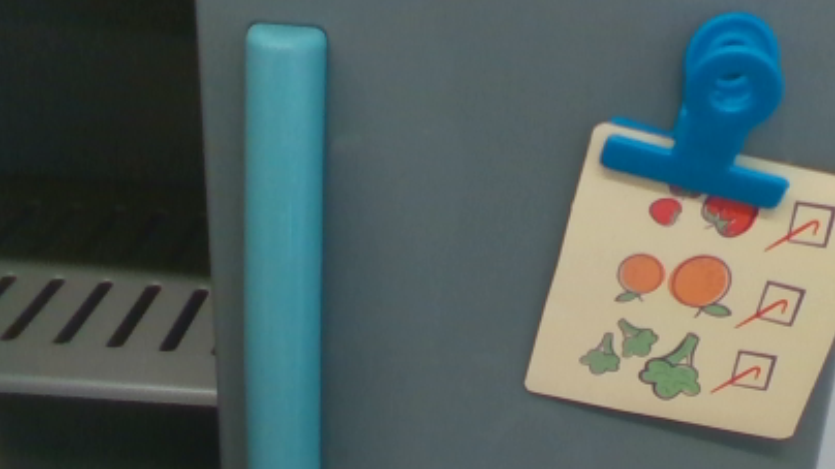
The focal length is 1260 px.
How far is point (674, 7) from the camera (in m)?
0.309
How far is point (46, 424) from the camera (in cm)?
66.5
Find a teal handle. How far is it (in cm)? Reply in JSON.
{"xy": [288, 56], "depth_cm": 30.0}
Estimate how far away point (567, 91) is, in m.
0.317
